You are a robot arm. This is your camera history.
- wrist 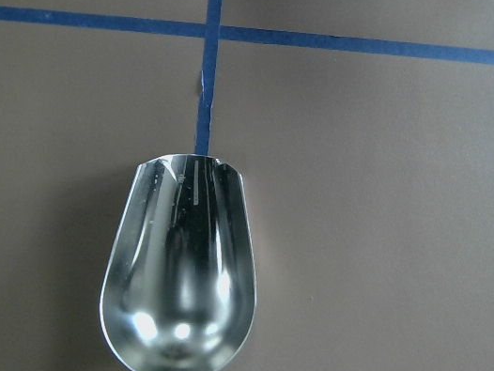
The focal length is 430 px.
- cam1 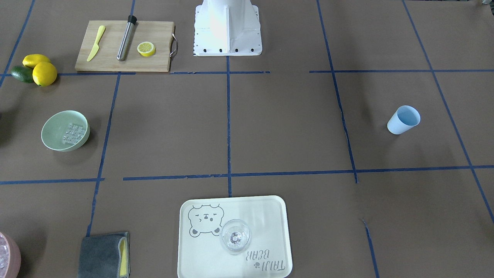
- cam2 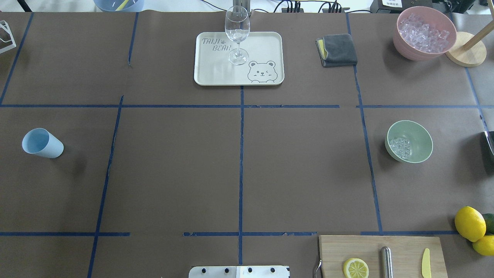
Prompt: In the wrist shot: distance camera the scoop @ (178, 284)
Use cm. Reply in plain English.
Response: Maybe 28.8 centimetres.

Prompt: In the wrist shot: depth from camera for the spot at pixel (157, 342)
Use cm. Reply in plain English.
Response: I'd say 28.2 centimetres.

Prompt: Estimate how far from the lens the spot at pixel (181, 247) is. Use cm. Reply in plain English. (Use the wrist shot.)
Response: Maybe 29.2 centimetres.

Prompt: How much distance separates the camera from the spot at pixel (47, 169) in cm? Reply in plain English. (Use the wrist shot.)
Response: It's 31.9 centimetres away.

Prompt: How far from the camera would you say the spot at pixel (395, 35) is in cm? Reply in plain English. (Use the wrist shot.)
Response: Somewhere near 31.3 centimetres.

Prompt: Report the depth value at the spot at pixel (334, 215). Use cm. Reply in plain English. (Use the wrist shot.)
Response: Somewhere near 31.3 centimetres.

